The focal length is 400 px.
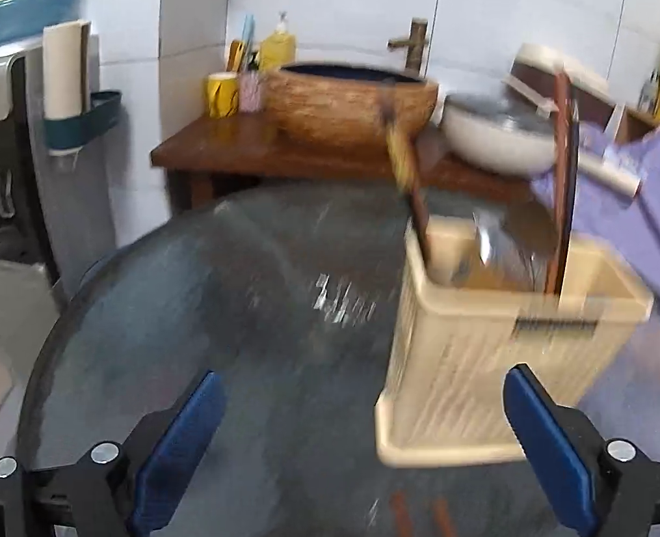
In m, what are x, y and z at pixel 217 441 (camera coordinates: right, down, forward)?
(-0.084, 0.126, 0.265)

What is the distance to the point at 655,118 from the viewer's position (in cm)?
84.3

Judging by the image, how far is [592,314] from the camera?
16.9 cm

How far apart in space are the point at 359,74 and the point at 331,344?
32.31 inches

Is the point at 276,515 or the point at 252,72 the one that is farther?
the point at 252,72

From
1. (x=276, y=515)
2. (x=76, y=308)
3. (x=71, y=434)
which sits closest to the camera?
(x=276, y=515)

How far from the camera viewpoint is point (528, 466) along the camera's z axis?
252mm

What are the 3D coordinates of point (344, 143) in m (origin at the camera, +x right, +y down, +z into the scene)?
(0.026, -0.245, 0.758)

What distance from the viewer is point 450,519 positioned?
0.727ft

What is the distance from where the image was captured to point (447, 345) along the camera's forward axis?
184mm

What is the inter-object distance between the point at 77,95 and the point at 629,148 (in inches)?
51.38

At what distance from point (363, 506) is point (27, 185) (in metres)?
0.735

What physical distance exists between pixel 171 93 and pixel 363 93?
0.431 meters

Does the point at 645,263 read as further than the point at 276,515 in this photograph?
Yes

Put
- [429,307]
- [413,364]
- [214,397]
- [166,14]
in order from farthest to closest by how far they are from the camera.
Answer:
[166,14], [413,364], [429,307], [214,397]

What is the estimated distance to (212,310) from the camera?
1.248 ft

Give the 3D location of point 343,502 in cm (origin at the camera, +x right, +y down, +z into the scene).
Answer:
(0.6, 15.6, 23.4)

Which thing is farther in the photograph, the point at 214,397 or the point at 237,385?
the point at 237,385

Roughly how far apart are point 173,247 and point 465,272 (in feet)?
1.176

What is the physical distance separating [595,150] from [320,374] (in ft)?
2.446

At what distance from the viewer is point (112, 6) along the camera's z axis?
0.610 metres

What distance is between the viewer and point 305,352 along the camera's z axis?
34.5 cm

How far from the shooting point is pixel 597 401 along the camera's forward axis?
0.986ft
